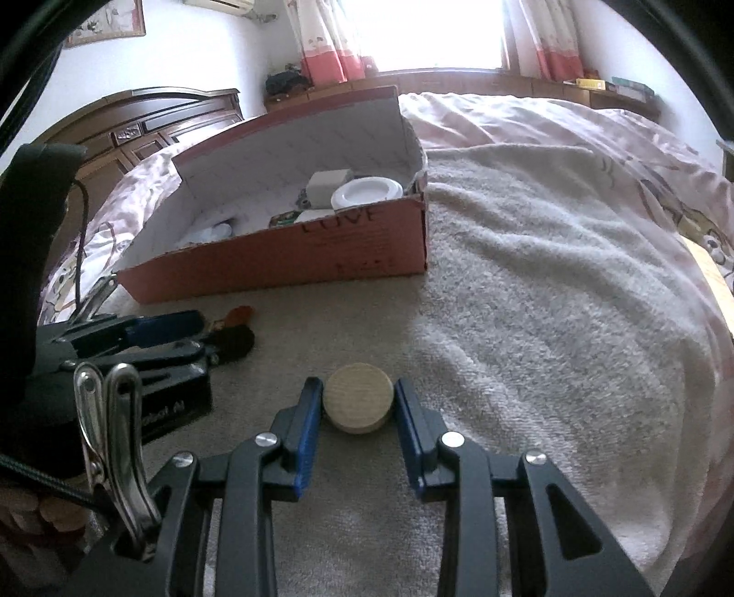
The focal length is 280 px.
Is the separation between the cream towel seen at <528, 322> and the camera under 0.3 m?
Yes
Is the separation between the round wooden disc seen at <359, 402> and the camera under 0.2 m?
Yes
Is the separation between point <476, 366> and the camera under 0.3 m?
Yes
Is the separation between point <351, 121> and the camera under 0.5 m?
Yes
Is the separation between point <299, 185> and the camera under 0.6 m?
Yes
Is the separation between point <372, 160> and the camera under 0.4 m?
Yes
